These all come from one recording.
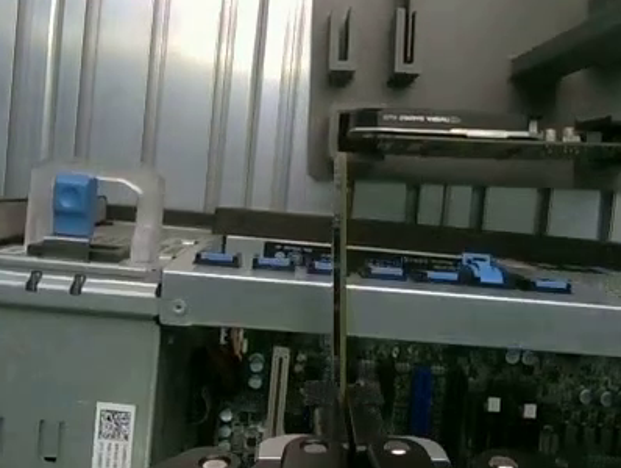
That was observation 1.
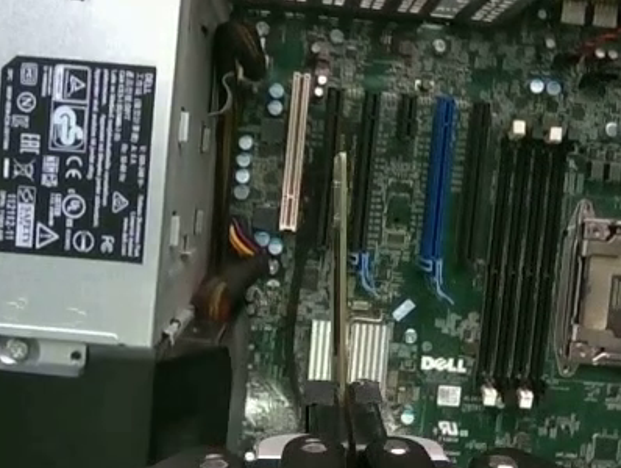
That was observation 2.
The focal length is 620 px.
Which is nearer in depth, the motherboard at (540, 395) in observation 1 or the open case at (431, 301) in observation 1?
open case
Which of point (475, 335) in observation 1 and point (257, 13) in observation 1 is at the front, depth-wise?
point (475, 335) in observation 1
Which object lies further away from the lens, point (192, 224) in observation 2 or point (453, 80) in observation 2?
point (453, 80) in observation 2
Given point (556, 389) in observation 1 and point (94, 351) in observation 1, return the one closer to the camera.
point (94, 351) in observation 1
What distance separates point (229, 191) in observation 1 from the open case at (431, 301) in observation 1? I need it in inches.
7.4
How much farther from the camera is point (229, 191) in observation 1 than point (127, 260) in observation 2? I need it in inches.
6.2
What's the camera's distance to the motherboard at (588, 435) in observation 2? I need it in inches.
14.4
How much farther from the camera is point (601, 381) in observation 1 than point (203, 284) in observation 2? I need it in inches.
3.0
